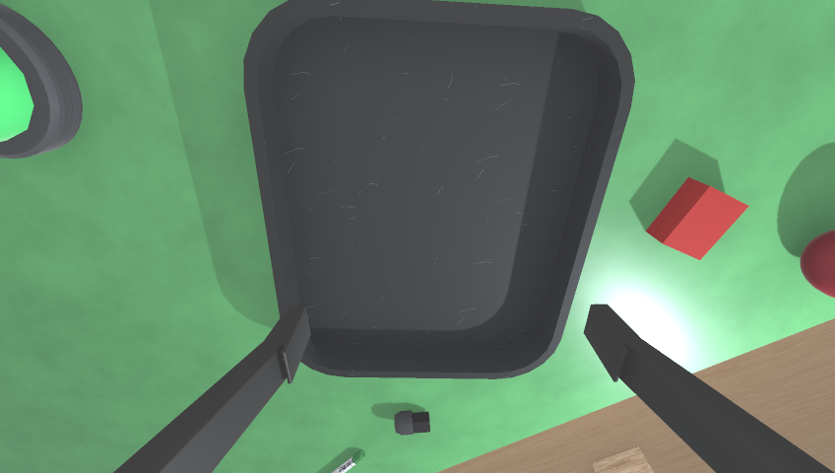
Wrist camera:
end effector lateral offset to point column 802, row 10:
Right 225 millimetres
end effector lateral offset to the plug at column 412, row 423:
Left 15 millimetres
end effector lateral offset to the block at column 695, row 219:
Right 190 millimetres
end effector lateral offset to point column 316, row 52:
Left 71 millimetres
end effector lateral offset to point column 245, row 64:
Left 104 millimetres
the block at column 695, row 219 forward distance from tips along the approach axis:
141 millimetres
